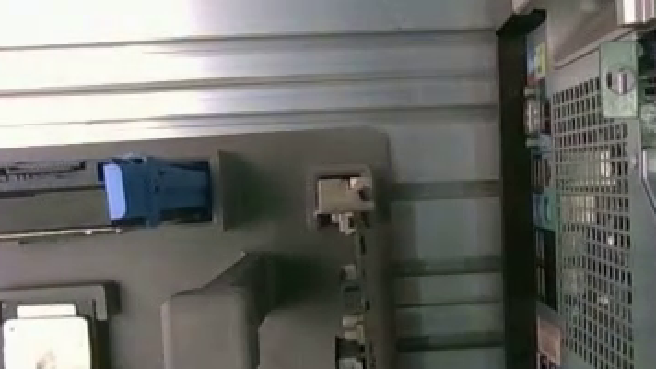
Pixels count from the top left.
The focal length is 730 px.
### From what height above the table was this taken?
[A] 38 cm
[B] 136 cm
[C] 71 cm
[A] 38 cm

